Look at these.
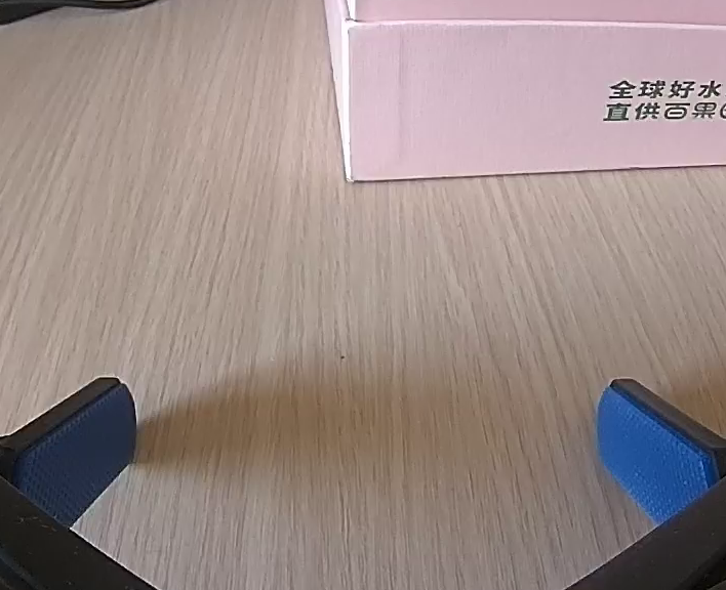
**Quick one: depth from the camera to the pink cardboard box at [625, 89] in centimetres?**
20.9 cm

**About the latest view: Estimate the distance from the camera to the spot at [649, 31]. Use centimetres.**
19.5 cm

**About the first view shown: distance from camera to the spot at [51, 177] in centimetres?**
22.9 cm

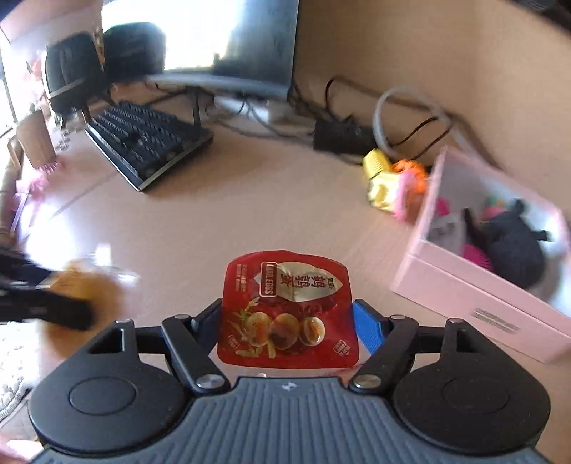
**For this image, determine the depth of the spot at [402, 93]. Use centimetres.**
33.4 cm

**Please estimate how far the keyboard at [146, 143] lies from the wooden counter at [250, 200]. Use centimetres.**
21.2 cm

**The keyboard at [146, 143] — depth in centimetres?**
35.4 cm

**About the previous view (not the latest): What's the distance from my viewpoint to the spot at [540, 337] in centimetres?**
18.4 cm

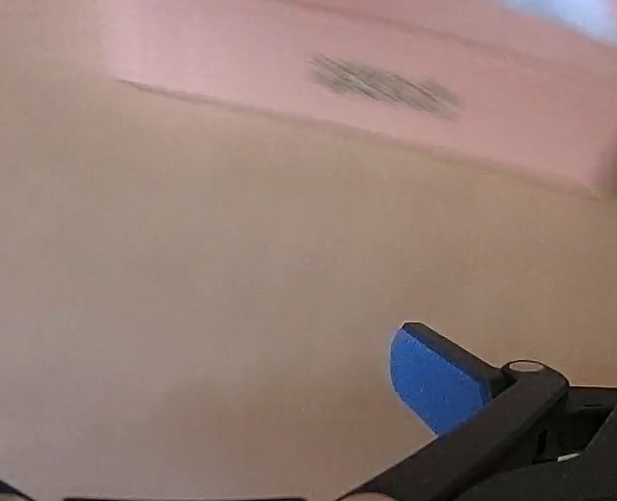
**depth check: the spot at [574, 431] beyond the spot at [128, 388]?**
no

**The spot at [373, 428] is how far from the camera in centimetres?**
17.3 cm

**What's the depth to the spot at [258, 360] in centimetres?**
17.8 cm

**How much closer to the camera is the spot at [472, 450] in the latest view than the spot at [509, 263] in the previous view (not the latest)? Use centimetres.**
9.9 cm

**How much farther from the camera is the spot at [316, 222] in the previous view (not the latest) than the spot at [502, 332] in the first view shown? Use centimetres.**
9.1 cm

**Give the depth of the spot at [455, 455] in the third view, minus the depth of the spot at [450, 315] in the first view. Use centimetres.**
-11.6 cm

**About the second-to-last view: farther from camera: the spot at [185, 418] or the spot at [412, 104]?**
the spot at [412, 104]

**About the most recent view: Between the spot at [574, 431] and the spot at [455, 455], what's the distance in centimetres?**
2.7 cm

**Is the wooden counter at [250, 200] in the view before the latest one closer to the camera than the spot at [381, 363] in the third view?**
no

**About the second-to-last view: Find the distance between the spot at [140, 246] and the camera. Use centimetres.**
25.4 cm

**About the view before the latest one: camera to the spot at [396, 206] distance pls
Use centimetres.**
27.3 cm

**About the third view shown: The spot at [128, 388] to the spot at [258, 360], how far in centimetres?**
3.7 cm

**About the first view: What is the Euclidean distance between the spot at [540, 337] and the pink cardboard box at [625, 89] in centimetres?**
8.1 cm

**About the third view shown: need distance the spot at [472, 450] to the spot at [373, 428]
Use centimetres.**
10.2 cm

